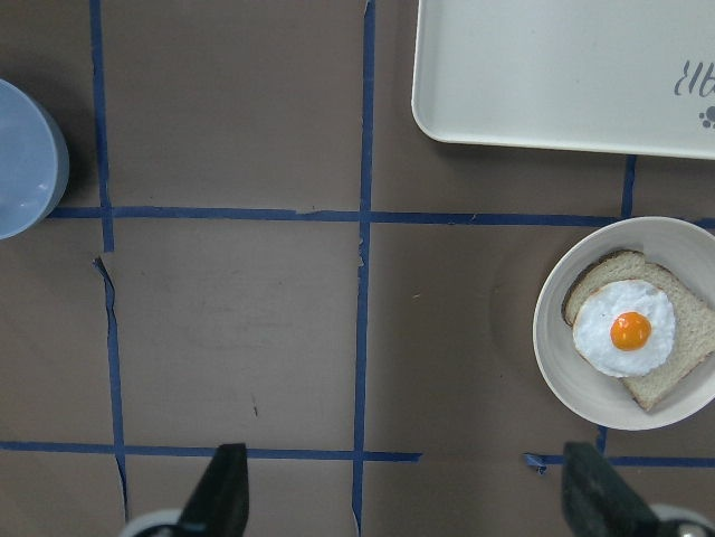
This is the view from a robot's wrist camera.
For the jaws to reach the round off-white plate at <671, 243>, they need to travel 26.8 cm right, 4.7 cm up and 31.8 cm forward.
Only counting the approach direction, the bread at <694, 344> is forward of the fingertip plane by 31.4 cm.
Measured from the camera, the egg-bearing slice at <623, 324> is 46.2 cm away.
The off-center distance of the egg-bearing slice at <623, 324> from the gripper centerline is 22.0 cm right.
The side offset from the fingertips to the bread at <694, 344> works out to 29.2 cm right.
